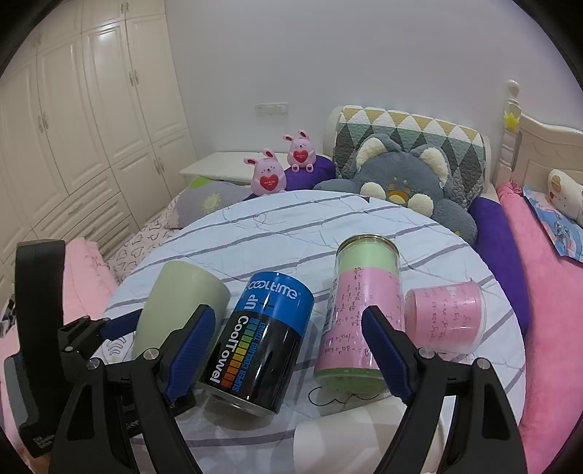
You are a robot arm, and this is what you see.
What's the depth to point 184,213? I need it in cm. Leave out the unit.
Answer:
110.2
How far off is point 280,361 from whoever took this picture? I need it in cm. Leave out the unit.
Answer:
14.2
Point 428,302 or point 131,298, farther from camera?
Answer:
point 131,298
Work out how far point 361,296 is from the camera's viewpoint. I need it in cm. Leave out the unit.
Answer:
15.5
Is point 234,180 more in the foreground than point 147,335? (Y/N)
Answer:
N
